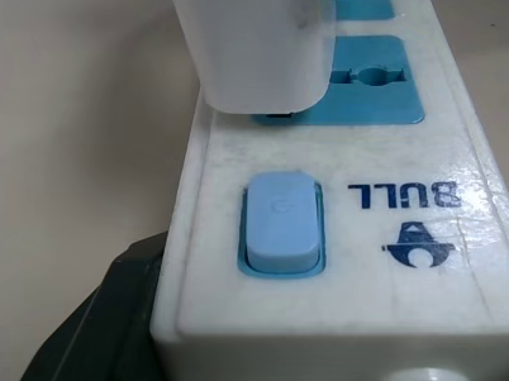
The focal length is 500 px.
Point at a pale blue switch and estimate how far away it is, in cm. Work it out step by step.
Position in the image: (281, 229)
Edge pixels: (246, 223), (319, 223)
Size in pixels = 319 - 246 = 73 px
True size ≈ 1.1 cm
Distance from the camera = focal length * true size / size in pixels = 500 * 1.1 / 73 = 7.5 cm
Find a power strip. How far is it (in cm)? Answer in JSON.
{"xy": [428, 305], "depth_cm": 6.9}
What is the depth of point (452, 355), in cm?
7.0
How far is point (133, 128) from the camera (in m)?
0.15
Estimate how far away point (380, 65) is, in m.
0.11
